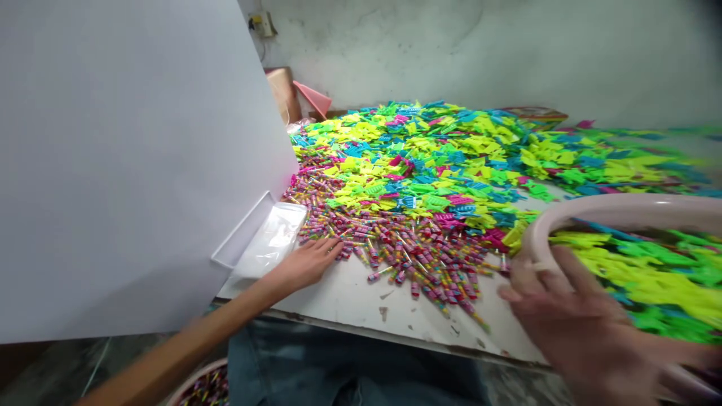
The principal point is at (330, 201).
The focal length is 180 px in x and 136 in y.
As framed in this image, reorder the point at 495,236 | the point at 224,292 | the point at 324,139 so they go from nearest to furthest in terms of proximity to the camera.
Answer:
the point at 224,292, the point at 495,236, the point at 324,139

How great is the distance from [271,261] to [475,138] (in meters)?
0.822

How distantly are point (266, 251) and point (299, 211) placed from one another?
0.154 metres

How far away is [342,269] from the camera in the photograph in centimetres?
38.0

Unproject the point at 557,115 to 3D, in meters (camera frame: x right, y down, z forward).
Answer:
(0.994, -0.499, 0.777)

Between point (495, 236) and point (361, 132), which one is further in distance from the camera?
point (361, 132)

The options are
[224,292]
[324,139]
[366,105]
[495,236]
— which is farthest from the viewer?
[366,105]

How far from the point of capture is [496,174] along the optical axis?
58.6cm

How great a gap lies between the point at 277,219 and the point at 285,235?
0.067 metres

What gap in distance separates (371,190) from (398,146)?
0.323 m

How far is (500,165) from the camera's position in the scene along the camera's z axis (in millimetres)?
600

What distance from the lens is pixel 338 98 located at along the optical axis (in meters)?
0.999

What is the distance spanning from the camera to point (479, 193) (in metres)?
0.496

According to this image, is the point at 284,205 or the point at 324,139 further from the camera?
the point at 324,139

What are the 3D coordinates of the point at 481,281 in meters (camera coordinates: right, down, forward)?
(0.289, 0.205, 0.342)

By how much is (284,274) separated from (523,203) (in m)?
0.687

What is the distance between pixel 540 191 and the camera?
1.792ft

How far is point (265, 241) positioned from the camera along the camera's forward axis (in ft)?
1.346

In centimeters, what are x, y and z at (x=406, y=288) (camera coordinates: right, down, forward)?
(14.6, 22.2, 34.3)

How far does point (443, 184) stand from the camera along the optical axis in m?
0.547

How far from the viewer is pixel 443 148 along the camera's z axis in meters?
0.649

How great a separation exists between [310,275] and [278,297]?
63 millimetres

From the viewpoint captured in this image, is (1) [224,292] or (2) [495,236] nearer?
(1) [224,292]
